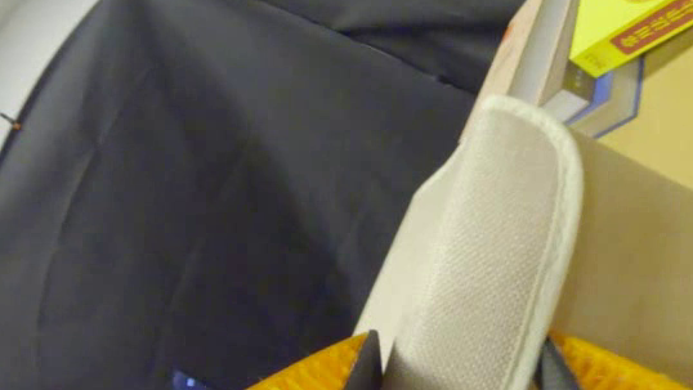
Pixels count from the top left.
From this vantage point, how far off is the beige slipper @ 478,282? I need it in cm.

12.6 cm

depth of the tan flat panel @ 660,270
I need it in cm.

14.1 cm

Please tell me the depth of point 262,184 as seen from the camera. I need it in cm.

118.5 cm

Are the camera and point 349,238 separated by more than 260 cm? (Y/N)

N

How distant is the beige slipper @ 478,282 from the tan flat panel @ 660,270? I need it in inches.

3.7 in

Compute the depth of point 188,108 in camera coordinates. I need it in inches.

48.4 in

